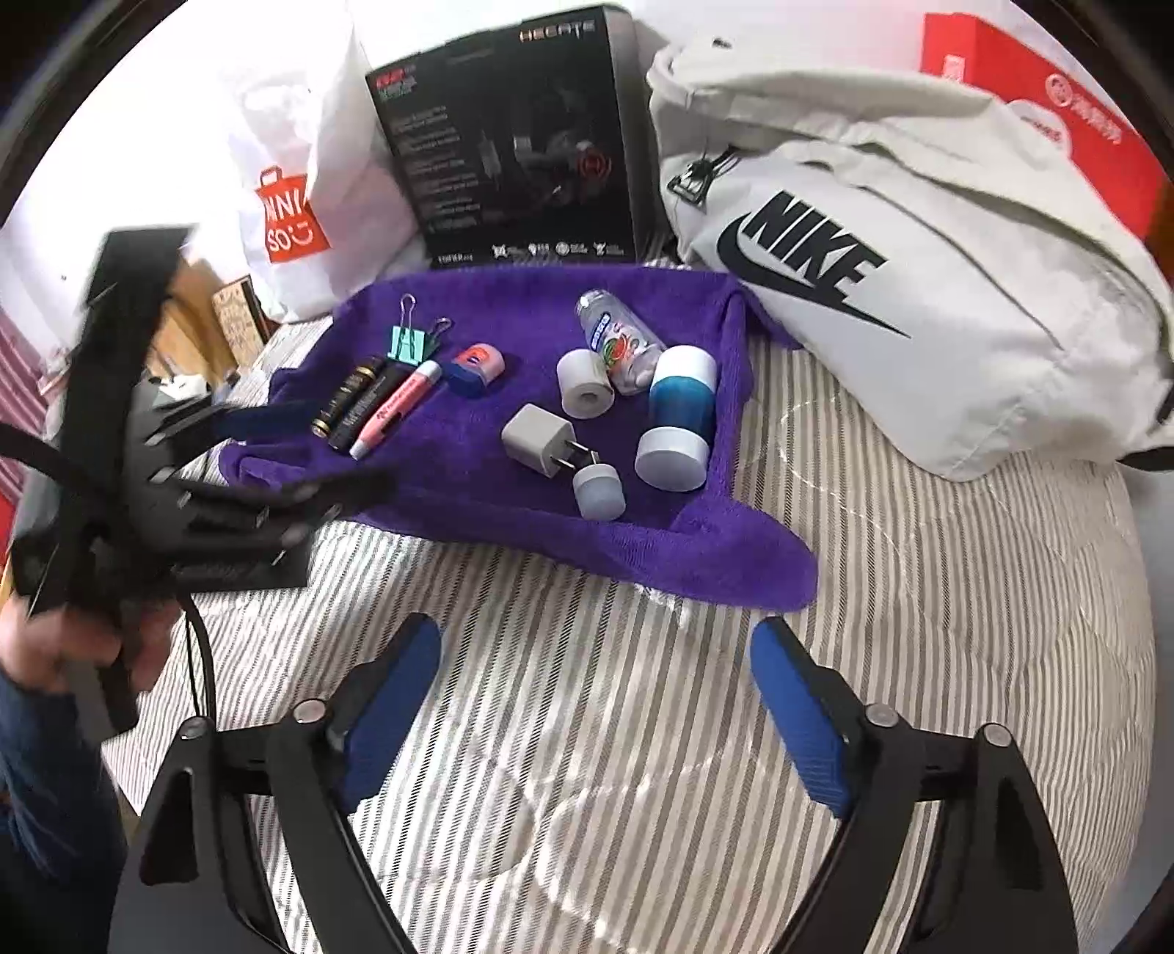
Query: Would you say the white cap located at 670,455 is wider than 5 centimetres? Write 1 for yes and 0 for no.
Result: 0
Query: Can you tell how far the white cap located at 670,455 is from the camera?
Result: ~20.5 centimetres
